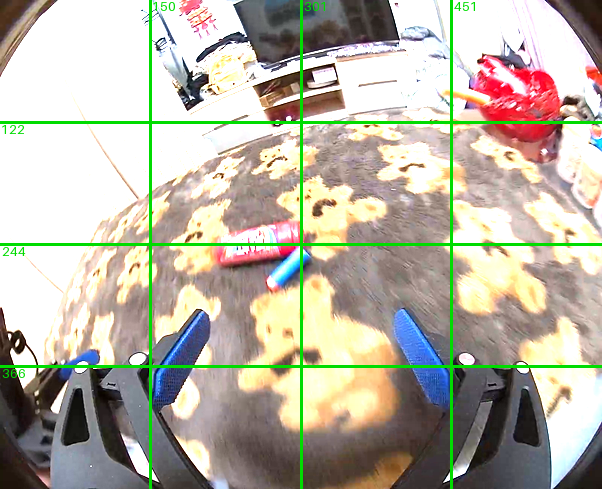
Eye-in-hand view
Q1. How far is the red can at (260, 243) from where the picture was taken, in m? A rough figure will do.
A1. 0.22 meters

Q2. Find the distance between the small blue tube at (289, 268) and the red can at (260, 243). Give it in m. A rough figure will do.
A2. 0.04 meters

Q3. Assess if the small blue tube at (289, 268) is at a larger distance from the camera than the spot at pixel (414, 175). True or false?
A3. False

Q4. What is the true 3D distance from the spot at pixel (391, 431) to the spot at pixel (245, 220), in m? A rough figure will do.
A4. 0.27 meters

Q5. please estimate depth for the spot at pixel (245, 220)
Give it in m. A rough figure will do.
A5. 0.29 meters

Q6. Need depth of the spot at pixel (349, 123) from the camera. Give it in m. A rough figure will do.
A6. 0.39 meters

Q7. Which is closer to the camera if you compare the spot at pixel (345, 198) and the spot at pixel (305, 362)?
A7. The spot at pixel (305, 362)

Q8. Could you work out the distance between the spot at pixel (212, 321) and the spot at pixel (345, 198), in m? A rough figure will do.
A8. 0.19 meters

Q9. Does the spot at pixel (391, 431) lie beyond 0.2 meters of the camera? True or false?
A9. False

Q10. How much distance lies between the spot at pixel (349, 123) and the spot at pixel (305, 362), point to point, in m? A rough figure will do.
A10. 0.41 meters

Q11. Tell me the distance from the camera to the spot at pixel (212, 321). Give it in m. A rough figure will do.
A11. 0.20 meters

